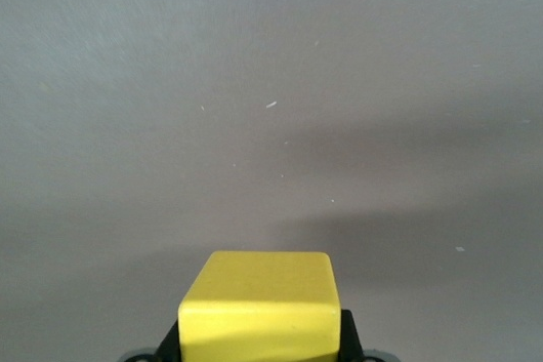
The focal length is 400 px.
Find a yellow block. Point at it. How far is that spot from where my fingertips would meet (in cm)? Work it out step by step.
Where the fingertips would meet: at (269, 331), depth: about 16.4 cm
Yellow block: at (259, 313), depth: about 11.5 cm
Forward = object depth - fingertip depth = 11.5 - 16.4 = -4.9 cm
Right of the fingertips: about 0.0 cm
Down from the fingertips: about -2.3 cm
Total distance = sqrt(forward^2 + right^2 + down^2) = sqrt((-4.9)^2 + 0.0^2 + (-2.3)^2) = 5.4 cm
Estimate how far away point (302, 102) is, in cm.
23.1
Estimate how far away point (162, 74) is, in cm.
22.5
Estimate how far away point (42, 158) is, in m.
0.236
